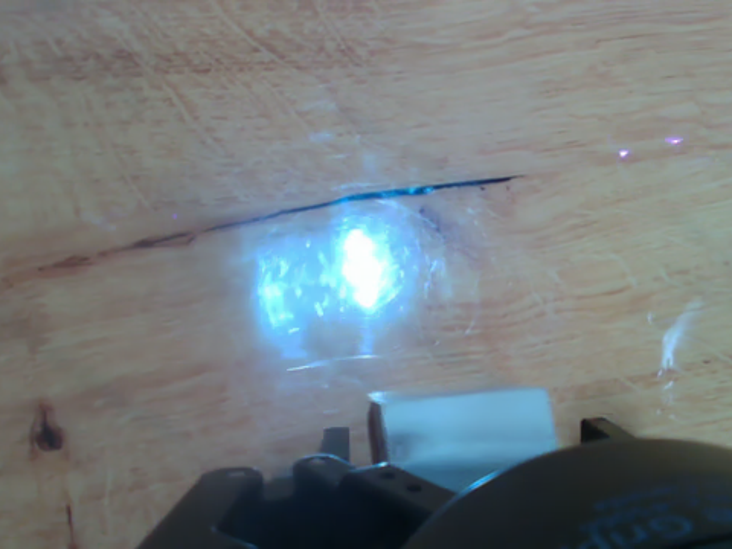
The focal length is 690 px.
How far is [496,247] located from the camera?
0.263 meters

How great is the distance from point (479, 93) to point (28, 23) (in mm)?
178

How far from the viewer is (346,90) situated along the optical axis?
0.883 feet

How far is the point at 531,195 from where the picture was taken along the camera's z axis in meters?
0.266

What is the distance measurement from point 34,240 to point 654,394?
0.237 metres

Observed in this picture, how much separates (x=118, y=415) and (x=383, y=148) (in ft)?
0.459

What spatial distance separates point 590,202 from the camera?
0.876 feet

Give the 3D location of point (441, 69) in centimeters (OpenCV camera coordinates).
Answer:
(3.0, -8.0, 27.2)

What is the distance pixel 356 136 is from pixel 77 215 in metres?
0.110

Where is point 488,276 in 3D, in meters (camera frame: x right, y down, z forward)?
(0.046, 0.001, 0.261)

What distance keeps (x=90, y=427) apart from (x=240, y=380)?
2.20 inches

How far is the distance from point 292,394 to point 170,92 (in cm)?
12.5

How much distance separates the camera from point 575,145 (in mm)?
270

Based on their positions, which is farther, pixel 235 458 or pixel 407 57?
pixel 407 57

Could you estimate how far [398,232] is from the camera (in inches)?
10.31

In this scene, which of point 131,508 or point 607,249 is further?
point 607,249

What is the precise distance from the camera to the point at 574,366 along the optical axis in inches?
10.14

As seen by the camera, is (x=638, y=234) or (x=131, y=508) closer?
(x=131, y=508)

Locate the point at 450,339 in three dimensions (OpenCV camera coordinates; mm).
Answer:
(31, 24, 257)

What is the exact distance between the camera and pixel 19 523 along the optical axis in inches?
9.47

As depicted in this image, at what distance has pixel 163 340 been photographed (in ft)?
0.827
